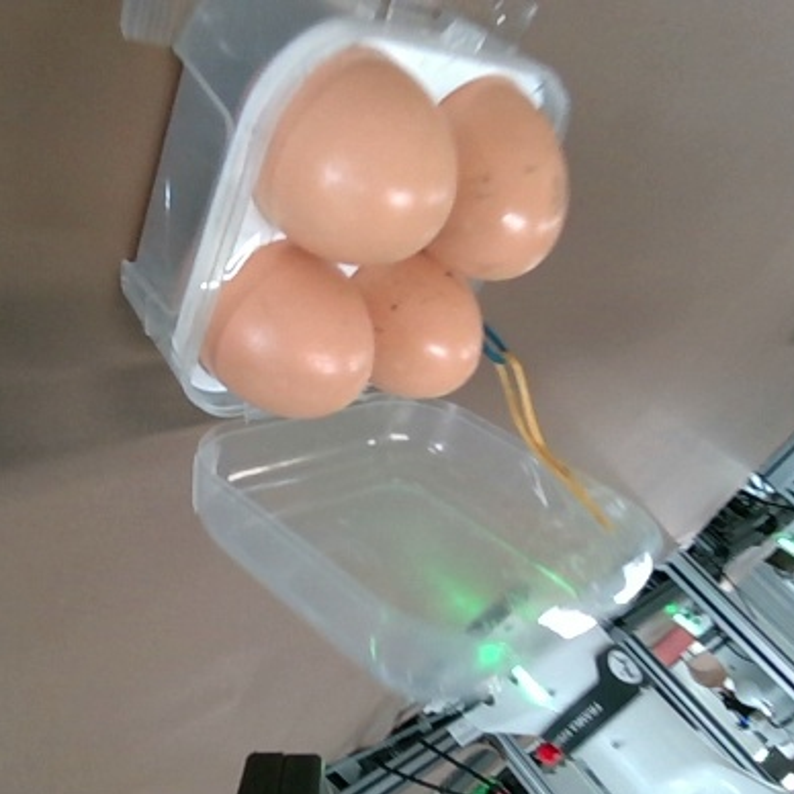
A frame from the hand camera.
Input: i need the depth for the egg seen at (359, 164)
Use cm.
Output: 15.6 cm or so.
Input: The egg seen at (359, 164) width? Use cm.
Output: 4.0 cm
